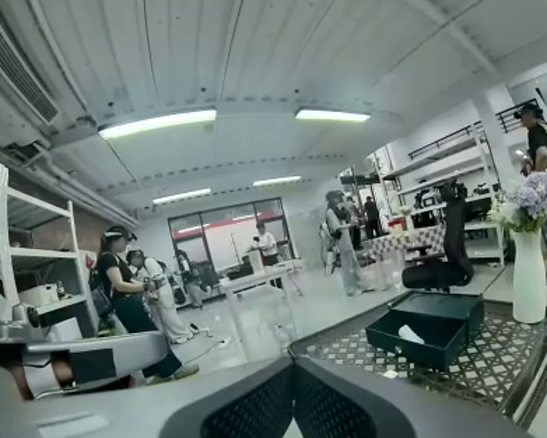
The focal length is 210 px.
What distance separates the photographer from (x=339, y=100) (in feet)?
9.663

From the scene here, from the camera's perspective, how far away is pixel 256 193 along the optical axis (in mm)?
5387

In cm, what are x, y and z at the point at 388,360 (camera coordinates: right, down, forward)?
(28.1, 34.4, 39.9)

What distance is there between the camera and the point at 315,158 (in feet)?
16.692

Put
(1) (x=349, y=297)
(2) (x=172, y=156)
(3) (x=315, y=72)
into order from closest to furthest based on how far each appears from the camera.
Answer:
(3) (x=315, y=72) < (1) (x=349, y=297) < (2) (x=172, y=156)

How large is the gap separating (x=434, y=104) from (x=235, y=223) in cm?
481.0

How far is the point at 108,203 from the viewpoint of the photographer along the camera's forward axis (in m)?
3.421

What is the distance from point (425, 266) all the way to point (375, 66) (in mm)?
2464

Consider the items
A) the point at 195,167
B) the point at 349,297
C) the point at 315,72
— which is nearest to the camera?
the point at 315,72

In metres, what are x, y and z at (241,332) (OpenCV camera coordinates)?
(-0.312, 1.011, 1.729)

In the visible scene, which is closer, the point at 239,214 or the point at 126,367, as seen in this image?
the point at 126,367

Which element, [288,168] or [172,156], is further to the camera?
[288,168]

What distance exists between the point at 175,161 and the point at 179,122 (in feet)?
5.514

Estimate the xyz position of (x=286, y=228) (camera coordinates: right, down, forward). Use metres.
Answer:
(0.313, 0.240, 5.318)

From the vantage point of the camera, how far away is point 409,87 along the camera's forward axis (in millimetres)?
2670

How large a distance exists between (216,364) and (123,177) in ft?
11.417

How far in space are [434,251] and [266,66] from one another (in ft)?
9.143

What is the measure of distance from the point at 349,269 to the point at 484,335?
2.771 metres

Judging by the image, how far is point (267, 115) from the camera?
2699mm

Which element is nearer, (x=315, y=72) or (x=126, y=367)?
(x=126, y=367)

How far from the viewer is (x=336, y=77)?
96.36 inches

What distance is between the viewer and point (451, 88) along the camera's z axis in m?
2.578

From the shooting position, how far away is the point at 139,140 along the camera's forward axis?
271.8cm
